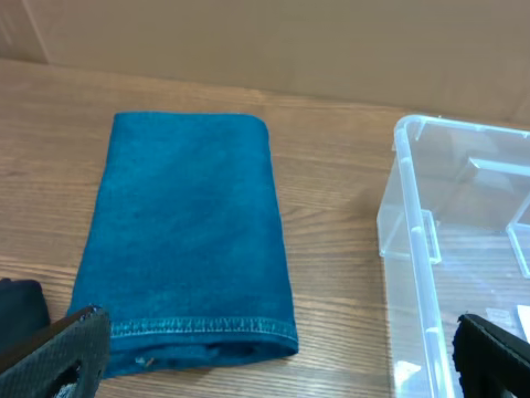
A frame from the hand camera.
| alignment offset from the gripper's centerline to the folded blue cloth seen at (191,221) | 8.7 centimeters to the left and 10.2 centimeters down. |
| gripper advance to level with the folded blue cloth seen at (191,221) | 23.6 centimeters. |
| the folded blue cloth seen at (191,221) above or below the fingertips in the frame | Above. |
